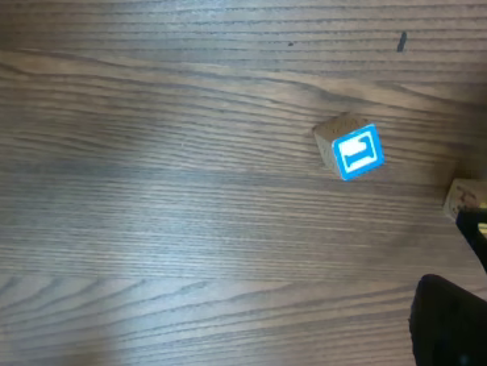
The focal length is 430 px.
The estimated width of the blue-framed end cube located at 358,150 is 0.031m.
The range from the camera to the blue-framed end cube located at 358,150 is 0.276m.
